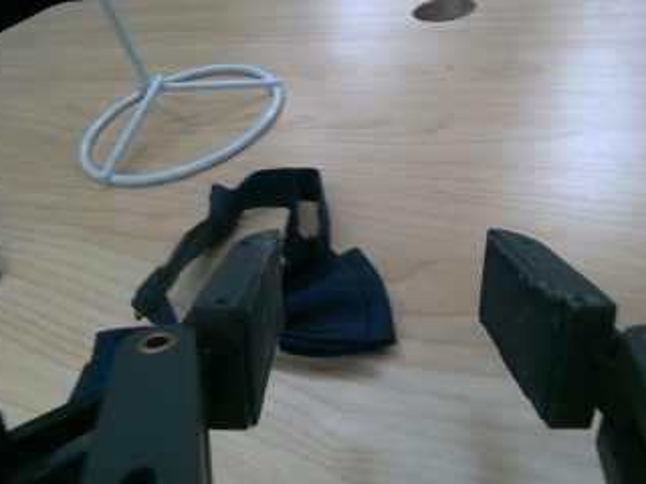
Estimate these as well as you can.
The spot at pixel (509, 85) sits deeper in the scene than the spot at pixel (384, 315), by 9.3 cm.
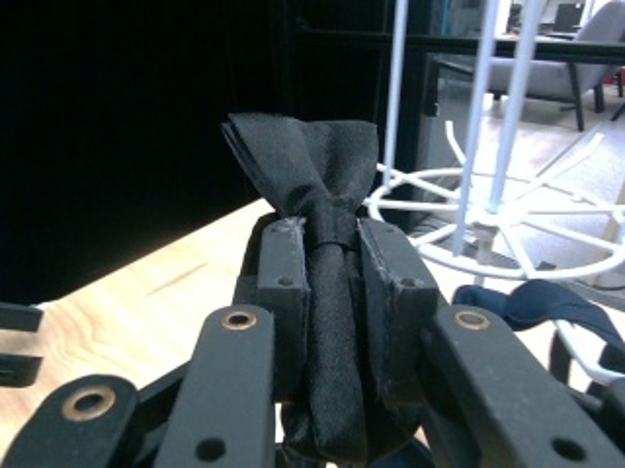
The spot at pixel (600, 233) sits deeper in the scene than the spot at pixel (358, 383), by 166.7 cm.
